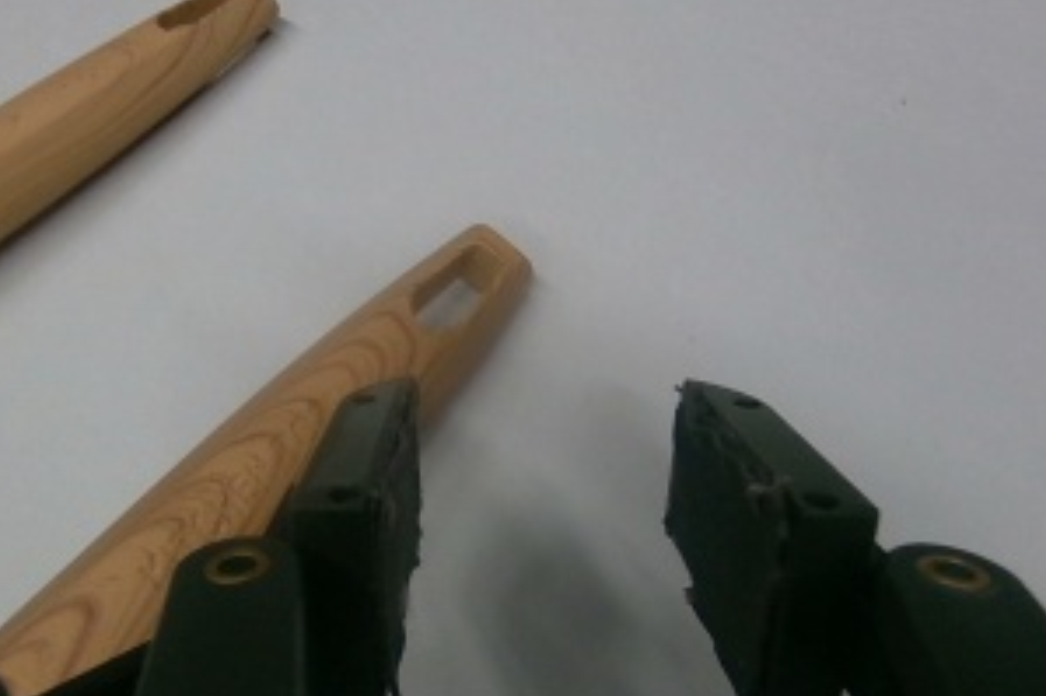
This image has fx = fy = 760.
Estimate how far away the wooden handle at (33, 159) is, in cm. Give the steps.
Real span: about 2.1 cm
Edges: (0, 108), (57, 196)
Span in pixels = sqrt((57 - 0)^2 + (196 - 108)^2) = 105 px
Depth = focal length * real span / span in pixels = 760 * 2.1 / 105 = 15.2 cm
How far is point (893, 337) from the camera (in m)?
0.15
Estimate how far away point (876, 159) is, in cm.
16.8
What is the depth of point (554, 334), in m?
0.15
